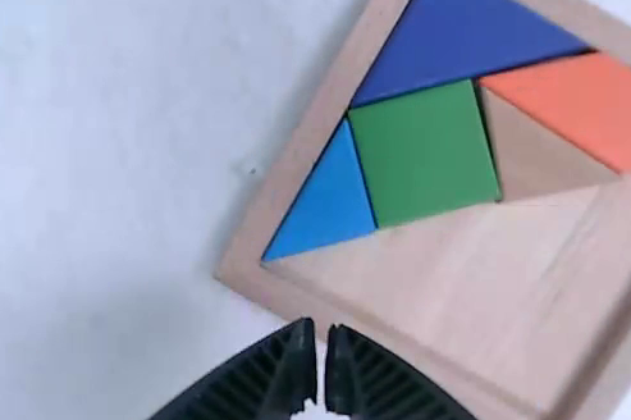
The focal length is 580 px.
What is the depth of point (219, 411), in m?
0.099
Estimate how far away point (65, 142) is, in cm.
18.7
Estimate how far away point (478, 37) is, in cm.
17.3
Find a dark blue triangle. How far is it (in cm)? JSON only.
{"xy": [467, 27], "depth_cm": 17.3}
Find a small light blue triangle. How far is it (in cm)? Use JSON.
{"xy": [330, 200], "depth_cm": 17.9}
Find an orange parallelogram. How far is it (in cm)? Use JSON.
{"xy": [608, 109], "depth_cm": 17.0}
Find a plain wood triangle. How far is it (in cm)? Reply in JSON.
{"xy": [540, 159], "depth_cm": 17.4}
